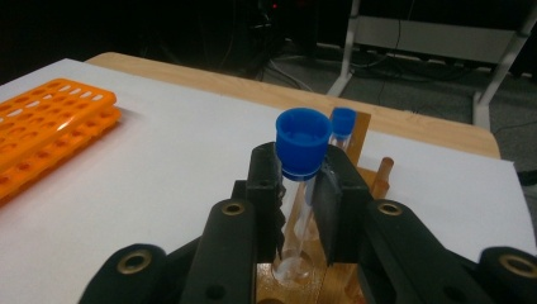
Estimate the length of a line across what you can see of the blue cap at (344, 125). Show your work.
Physical size ≈ 2.0 cm
Opposite edges: (344, 108), (344, 137)
Apparent size = 137 − 108 = 29 px
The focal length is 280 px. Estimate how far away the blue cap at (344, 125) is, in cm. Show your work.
Depth = focal length × physical size ÷ apparent size = 280 × 2.0 ÷ 29 = 19.3 cm
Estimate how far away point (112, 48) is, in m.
1.412
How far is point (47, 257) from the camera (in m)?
0.248
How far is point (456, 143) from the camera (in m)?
0.376
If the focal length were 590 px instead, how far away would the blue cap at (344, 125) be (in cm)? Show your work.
Depth = focal length × physical size ÷ apparent size = 590 × 2.0 ÷ 29 = 40.7 cm
